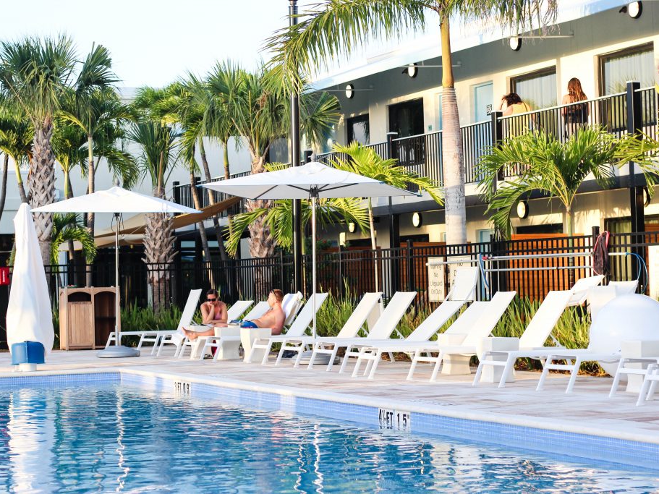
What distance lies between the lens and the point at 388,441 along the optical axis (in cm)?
809

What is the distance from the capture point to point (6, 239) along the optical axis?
34.8 m

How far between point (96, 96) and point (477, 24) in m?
7.71

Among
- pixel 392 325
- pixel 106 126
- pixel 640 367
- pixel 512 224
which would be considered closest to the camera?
pixel 640 367

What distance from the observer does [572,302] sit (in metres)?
11.0

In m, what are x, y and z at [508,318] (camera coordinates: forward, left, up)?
(13.15, -2.26, -0.90)

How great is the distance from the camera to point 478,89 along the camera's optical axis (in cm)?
2325

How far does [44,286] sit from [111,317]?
3.85 m

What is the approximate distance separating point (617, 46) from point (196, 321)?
933cm

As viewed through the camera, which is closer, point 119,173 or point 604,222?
point 604,222

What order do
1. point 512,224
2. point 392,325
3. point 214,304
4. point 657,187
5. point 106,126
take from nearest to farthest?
point 392,325
point 214,304
point 657,187
point 512,224
point 106,126

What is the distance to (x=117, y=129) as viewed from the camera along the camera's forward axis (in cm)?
2976

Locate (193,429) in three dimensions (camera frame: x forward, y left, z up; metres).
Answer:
(8.90, 1.16, -1.55)

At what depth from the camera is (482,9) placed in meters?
13.7

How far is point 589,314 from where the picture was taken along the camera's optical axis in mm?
12019

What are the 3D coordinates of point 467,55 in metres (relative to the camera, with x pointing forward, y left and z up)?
(23.04, -3.04, 4.22)

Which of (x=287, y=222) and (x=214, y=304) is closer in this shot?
(x=214, y=304)

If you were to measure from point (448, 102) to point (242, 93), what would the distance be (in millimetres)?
8812

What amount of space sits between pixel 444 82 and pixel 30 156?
61.0 ft

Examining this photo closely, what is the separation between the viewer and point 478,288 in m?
16.5

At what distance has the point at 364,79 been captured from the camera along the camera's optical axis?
26.2m

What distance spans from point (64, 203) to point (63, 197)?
20336mm

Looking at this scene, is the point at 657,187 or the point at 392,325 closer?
the point at 392,325
